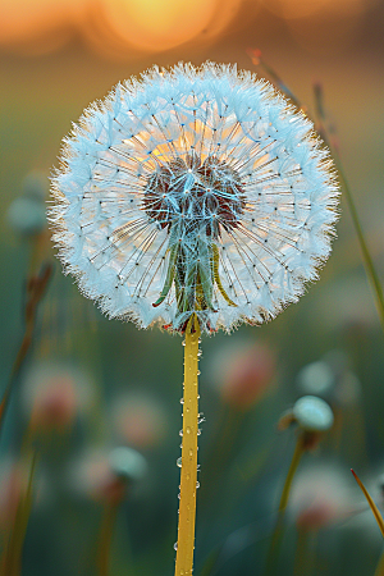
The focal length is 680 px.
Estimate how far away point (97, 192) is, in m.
0.122
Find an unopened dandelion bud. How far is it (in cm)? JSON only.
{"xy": [128, 464], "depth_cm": 14.5}
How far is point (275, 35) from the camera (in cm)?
19.5
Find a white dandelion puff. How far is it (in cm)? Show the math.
Pixel: (193, 199)
Endpoints: (50, 209), (337, 193)
Apparent span = √((337 − 50)² + (209 − 193)²) = 287 px
Actual span ≈ 5.0 cm
Distance from the camera = focal length × actual span ÷ apparent span = 680 × 5.0 ÷ 287 = 11.8 cm
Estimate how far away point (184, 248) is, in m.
0.113
